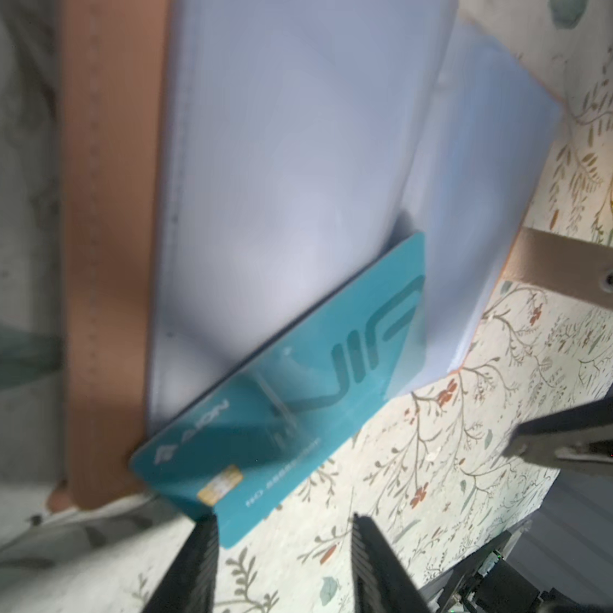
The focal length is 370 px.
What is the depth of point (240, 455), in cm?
8.6
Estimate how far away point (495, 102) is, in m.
0.096
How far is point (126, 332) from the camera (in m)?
0.062
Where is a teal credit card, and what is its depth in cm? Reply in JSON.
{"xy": [247, 443], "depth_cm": 8.7}
